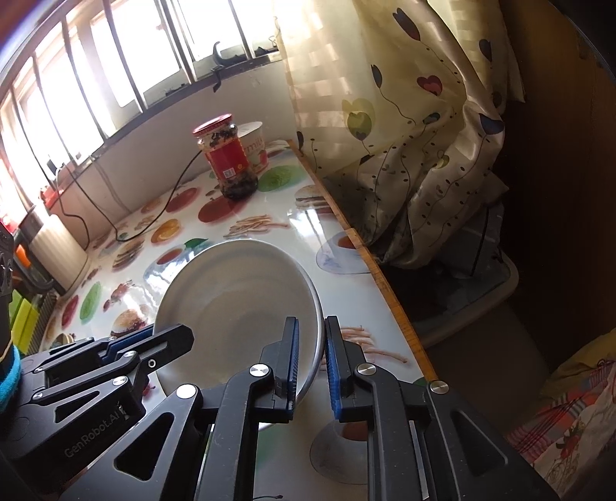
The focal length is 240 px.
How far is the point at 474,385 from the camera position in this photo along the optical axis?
0.442 m

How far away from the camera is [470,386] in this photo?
44.4cm

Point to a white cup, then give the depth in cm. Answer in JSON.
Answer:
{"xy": [255, 144], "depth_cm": 38.7}

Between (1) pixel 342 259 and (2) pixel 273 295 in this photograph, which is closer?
(2) pixel 273 295

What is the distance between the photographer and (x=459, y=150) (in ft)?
0.987

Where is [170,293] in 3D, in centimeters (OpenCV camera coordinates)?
(-9.4, 2.1, 14.2)

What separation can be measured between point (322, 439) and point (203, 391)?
10.9 centimetres

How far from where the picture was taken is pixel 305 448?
5.02 inches

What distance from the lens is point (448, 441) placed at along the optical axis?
0.040 m

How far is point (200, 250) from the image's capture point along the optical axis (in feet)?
1.001

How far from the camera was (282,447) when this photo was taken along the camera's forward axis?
130 mm

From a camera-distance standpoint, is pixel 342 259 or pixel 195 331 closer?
pixel 195 331

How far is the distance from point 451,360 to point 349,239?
50.5 cm

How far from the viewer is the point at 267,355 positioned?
0.089 meters

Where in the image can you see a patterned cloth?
(569, 420)

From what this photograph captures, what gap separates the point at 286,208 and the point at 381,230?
0.673 feet

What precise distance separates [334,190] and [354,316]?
354mm

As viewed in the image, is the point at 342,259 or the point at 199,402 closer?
the point at 199,402

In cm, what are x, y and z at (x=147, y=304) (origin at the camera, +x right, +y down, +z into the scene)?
(-21.7, 5.7, 26.4)
